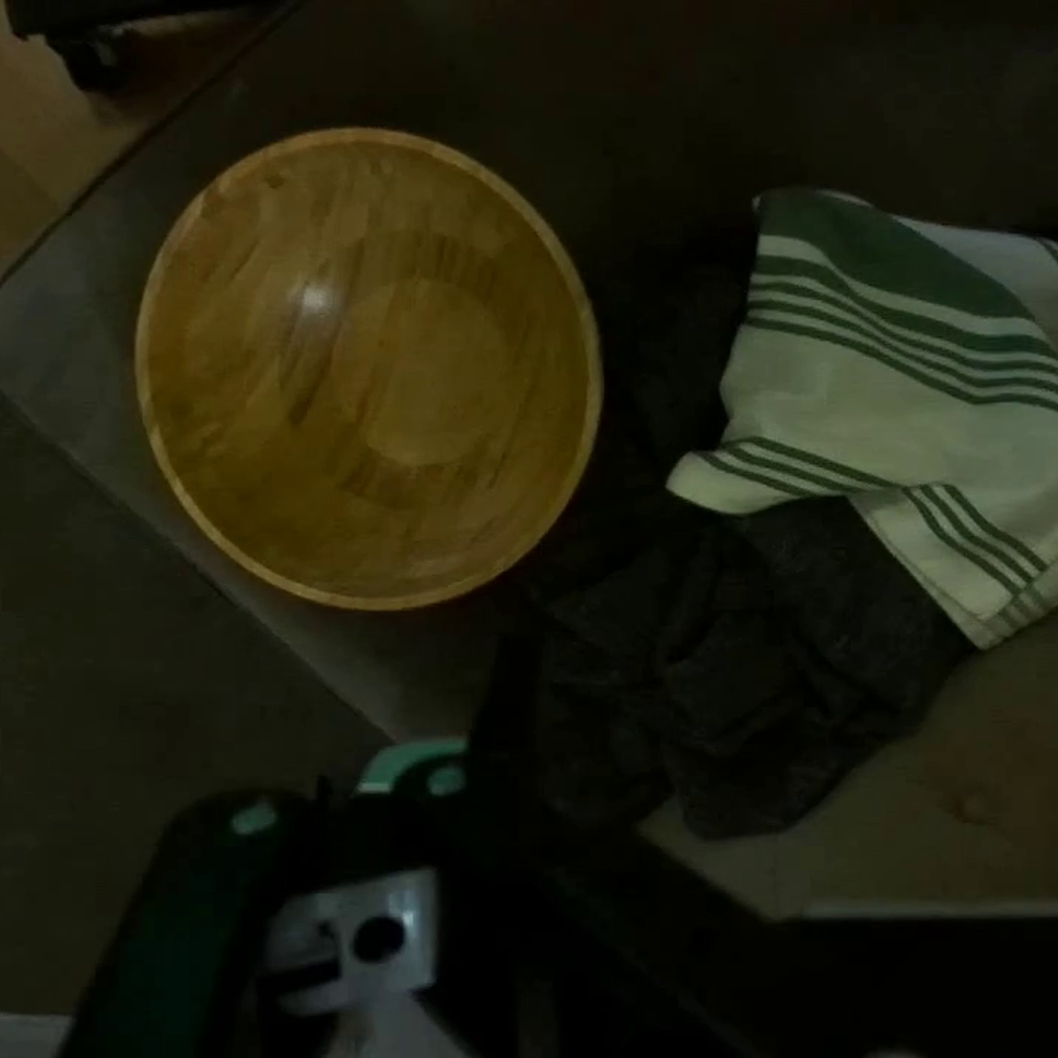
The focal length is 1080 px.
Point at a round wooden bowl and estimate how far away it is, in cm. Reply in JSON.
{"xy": [372, 379], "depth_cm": 75.8}
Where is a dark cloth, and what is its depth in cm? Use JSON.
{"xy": [757, 648], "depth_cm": 71.3}
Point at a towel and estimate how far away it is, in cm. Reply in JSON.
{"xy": [933, 335], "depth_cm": 70.4}
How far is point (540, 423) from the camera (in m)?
0.718
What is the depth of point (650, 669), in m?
0.714
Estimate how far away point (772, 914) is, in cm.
74.2
